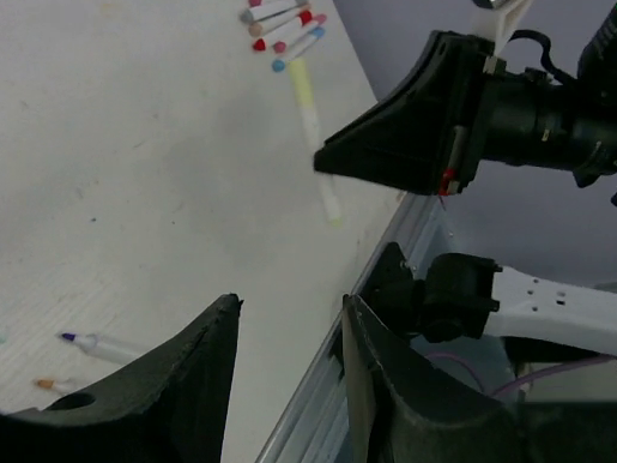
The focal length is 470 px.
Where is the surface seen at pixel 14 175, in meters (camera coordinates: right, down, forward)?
(-0.183, -0.035, 0.293)

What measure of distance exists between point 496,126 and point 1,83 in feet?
1.02

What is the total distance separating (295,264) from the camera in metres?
0.49

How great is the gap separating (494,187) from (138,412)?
2.483ft

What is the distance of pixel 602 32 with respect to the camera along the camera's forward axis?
0.27m

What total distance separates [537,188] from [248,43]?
49.6 centimetres

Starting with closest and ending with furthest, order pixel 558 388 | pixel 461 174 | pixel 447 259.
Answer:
1. pixel 461 174
2. pixel 447 259
3. pixel 558 388

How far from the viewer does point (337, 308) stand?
0.54 m

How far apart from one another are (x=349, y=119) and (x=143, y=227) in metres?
0.34

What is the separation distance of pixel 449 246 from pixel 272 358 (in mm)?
466

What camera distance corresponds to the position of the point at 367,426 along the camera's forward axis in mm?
79

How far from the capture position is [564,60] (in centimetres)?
58.9

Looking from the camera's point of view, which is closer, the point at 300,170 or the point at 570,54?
the point at 300,170

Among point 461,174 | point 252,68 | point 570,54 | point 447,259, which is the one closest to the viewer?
point 461,174

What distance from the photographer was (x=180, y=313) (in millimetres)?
374

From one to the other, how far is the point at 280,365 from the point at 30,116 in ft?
0.97

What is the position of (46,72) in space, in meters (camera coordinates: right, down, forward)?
(-0.178, -0.108, 0.316)

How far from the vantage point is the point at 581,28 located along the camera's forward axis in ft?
1.83

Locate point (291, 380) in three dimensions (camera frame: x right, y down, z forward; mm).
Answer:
(-16, 146, 463)

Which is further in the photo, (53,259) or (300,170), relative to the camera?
(300,170)

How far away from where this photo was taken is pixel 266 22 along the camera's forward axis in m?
0.50

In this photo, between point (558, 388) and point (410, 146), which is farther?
point (558, 388)

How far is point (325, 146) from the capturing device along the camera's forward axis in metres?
0.32
